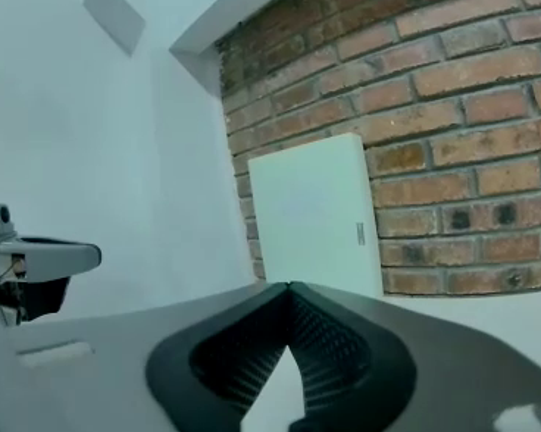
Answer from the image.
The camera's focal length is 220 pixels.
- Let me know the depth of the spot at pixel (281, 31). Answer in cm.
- The spot at pixel (281, 31) lies at roughly 40.1 cm from the camera.
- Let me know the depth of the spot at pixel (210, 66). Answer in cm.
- The spot at pixel (210, 66) lies at roughly 54.0 cm from the camera.
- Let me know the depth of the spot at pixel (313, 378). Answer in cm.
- The spot at pixel (313, 378) lies at roughly 9.3 cm from the camera.
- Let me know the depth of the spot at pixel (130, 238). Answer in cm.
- The spot at pixel (130, 238) lies at roughly 53.0 cm from the camera.
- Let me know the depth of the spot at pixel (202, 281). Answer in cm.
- The spot at pixel (202, 281) lies at roughly 54.7 cm from the camera.
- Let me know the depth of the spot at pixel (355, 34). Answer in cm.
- The spot at pixel (355, 34) lies at roughly 31.3 cm from the camera.
